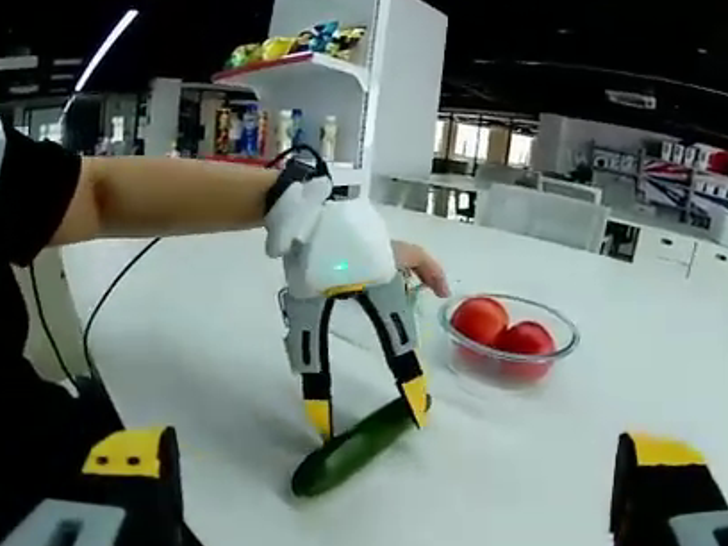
Operator: Measure the point at (254,124) to the point at (318,404), straight line. (Unit: cm) Tell me briefly.
Robot: approx 126.9 centimeters
Operator: Can you tell me which is farther away, the point at (254,124) or the point at (379,347)? Tell me briefly.
Robot: Farther: the point at (254,124)
Operator: Let me know the depth of the point at (648,272). (Unit: cm) Answer in a sentence.
Robot: It's about 87.2 centimeters away.
Operator: Which object has the greater depth, the point at (218,140) or the point at (318,404)? Answer in a sentence.
Robot: The point at (218,140) is further.
Operator: how far away is the point at (448,91) from the camera in this shot
(Unit: cm) Answer in a sentence.
Robot: That's 581.2 centimeters.
Operator: I'd like the distance from the camera to the point at (286,129). (Unit: cm) Answer in a sentence.
Robot: It's roughly 118.6 centimeters from the lens.
Operator: Quick check: how far is the point at (648,272) from the point at (286,129)? (Unit: cm) Answer in a sentence.
Robot: That's roughly 123.9 centimeters.
